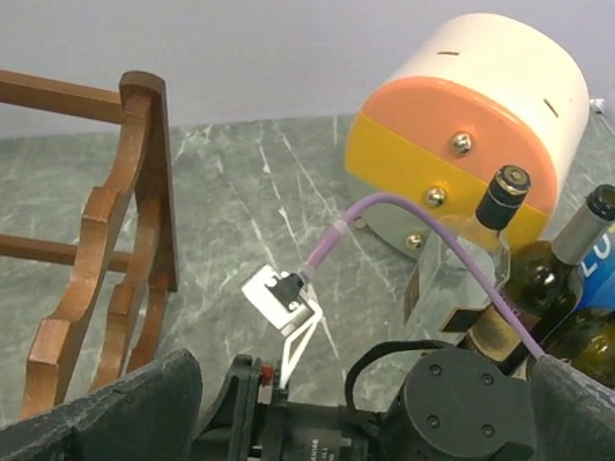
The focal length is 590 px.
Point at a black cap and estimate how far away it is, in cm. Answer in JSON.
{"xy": [506, 191], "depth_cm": 43.8}
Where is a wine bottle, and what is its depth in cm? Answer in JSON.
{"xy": [542, 288], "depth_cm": 50.0}
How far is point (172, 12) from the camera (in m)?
0.644
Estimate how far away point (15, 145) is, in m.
0.681
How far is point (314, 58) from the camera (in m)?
0.762
